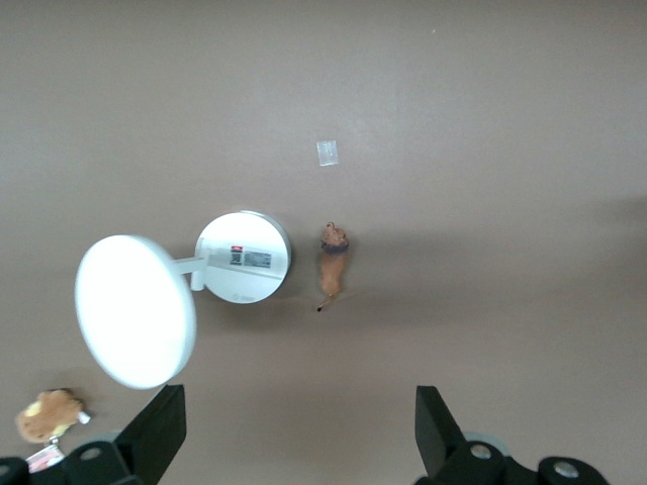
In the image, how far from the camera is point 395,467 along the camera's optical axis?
0.570 meters

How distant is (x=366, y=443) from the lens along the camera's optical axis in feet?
1.850

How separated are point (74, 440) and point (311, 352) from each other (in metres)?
0.383

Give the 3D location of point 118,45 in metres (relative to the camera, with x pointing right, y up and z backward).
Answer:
(-0.258, 0.249, -0.481)

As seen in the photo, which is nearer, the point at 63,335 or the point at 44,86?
the point at 44,86

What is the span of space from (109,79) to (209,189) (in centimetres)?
18.3

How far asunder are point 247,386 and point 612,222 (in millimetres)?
537

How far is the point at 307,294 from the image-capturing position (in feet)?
1.737

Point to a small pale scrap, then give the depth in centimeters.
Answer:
(326, 152), 49.7 centimeters

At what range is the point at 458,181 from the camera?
1.637 feet

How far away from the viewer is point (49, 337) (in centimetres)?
55.0

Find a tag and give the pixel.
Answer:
(45, 459)

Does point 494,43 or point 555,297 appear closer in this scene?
point 494,43

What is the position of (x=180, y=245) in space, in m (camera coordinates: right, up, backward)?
(-0.195, 0.003, -0.521)

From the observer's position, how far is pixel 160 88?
48.8cm

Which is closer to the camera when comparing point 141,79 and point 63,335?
point 141,79

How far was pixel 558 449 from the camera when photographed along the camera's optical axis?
557 mm

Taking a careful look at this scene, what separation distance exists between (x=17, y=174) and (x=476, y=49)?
0.607 meters

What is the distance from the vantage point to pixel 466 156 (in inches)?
19.42
